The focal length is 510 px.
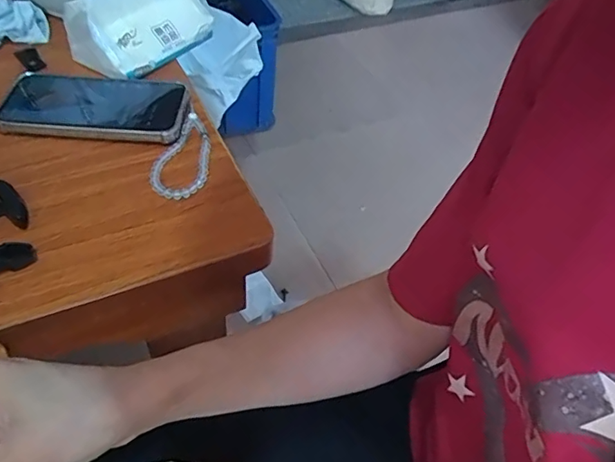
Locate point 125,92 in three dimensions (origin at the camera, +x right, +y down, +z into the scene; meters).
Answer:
(-0.176, -0.133, 0.482)

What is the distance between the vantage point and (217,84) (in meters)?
0.820

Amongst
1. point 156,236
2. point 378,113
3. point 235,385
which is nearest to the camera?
point 235,385

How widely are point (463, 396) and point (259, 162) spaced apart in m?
1.057

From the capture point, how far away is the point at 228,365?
0.964ft

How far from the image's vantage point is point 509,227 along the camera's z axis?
0.800 ft

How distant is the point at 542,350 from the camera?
0.223m

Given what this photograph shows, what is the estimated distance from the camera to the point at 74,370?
254 millimetres

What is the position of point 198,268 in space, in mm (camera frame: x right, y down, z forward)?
(-83, 28, 373)

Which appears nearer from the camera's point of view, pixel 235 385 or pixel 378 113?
pixel 235 385

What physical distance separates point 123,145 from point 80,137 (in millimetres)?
41

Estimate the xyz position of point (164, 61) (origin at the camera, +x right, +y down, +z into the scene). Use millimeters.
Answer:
(-151, -176, 526)

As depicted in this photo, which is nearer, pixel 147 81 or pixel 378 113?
pixel 147 81

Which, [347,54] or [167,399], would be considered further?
[347,54]

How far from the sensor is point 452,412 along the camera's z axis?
1.140 feet

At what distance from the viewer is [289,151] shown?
1.392 meters

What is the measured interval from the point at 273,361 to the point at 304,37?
4.891 ft

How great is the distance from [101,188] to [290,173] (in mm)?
973

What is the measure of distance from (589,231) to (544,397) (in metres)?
0.072

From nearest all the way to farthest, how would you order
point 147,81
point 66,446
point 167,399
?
point 66,446 < point 167,399 < point 147,81

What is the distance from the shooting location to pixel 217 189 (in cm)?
42.2

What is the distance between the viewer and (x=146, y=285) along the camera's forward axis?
359 mm

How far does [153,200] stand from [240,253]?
91 mm
